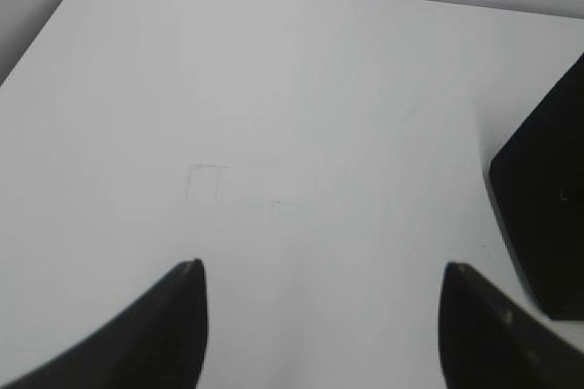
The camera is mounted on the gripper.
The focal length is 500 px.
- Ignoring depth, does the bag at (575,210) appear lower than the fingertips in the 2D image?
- No.
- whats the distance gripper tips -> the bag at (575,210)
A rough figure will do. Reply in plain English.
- Distance is 25 centimeters.
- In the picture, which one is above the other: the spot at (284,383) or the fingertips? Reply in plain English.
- The fingertips appear above the spot at (284,383) in the picture.
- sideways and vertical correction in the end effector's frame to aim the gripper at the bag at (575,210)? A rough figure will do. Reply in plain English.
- Move the gripper 16 centimeters to the right and 6 centimeters down.
